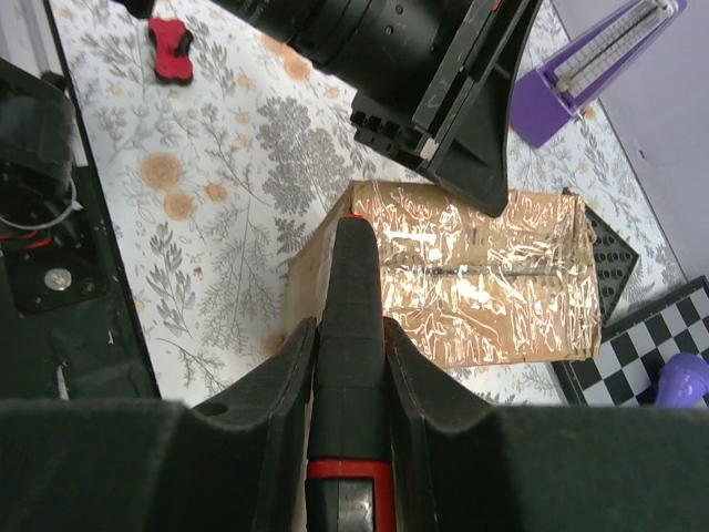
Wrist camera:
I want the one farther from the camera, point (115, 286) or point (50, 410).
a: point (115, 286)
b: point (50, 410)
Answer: a: point (115, 286)
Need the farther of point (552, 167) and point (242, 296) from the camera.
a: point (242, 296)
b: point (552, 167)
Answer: b: point (552, 167)
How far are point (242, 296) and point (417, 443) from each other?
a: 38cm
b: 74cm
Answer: a: 38cm
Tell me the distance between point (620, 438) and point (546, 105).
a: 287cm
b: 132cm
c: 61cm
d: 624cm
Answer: c: 61cm
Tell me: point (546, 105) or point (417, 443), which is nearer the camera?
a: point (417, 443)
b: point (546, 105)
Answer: a: point (417, 443)
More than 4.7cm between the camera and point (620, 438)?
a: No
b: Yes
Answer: a: No
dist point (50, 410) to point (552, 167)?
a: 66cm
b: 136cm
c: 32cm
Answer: a: 66cm
